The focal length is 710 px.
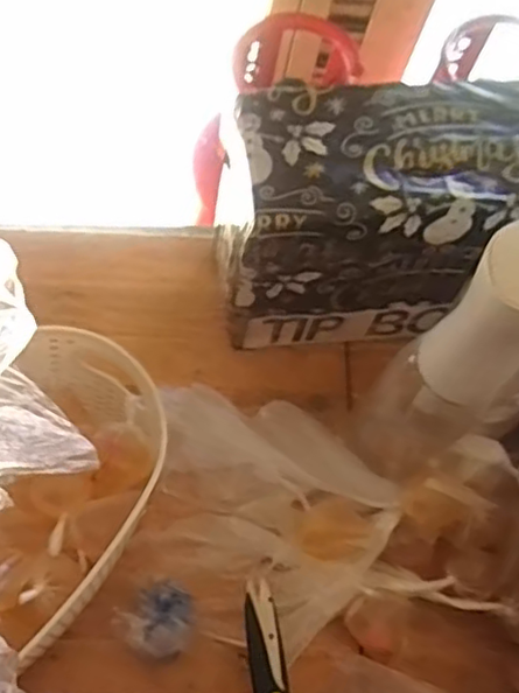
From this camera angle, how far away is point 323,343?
63.8 centimetres

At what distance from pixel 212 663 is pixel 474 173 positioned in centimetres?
37.9

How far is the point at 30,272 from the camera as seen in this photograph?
2.055 ft

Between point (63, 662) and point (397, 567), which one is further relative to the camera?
point (397, 567)

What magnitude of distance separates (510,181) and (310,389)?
209mm

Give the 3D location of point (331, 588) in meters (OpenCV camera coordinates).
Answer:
(0.054, 0.182, 0.524)

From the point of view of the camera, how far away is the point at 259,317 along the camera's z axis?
578 mm

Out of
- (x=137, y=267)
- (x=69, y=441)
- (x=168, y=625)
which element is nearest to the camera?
(x=69, y=441)

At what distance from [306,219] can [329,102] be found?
0.285 feet

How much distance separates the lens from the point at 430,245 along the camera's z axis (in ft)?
1.739

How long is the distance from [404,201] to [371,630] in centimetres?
29.6

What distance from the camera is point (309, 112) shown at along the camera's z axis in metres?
0.516

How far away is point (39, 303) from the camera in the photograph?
0.631 meters

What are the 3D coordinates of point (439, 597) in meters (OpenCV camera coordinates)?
(0.135, 0.191, 0.538)

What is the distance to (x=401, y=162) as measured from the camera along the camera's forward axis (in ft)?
1.671

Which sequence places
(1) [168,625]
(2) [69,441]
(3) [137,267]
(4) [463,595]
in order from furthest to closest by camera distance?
(3) [137,267] → (4) [463,595] → (1) [168,625] → (2) [69,441]

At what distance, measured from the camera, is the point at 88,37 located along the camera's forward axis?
2.682 meters

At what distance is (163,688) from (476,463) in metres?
0.286

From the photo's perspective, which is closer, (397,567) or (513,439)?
(397,567)

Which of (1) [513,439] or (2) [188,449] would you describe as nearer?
(2) [188,449]

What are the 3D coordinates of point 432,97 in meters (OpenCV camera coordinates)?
(0.110, -0.158, 0.537)

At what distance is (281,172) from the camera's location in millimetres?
495

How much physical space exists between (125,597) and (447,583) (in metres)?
0.243
